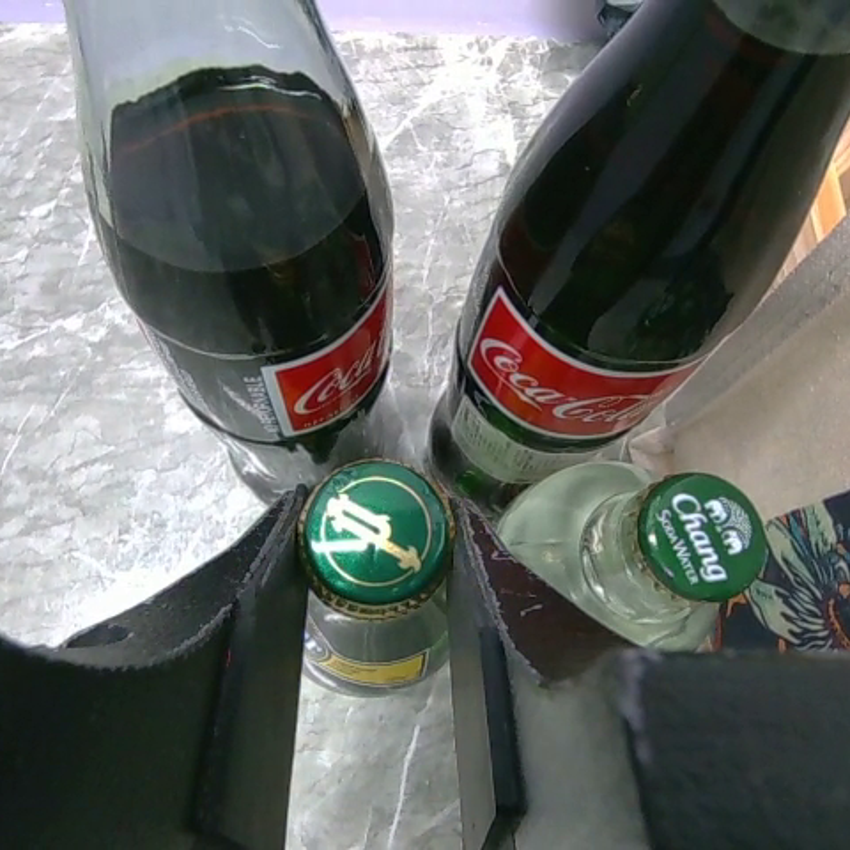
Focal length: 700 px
Query: Which side would I find the beverage at (659, 193) on relative to my fingers, left or right?
Result: Right.
Query: if the hand moves 0.4 inches straight ahead, does it still fall short of the beverage at (659, 193)
Result: Yes.
Query: tool tip to the green-capped bottle at (376, 523), distance please
Result: 1.2 inches.
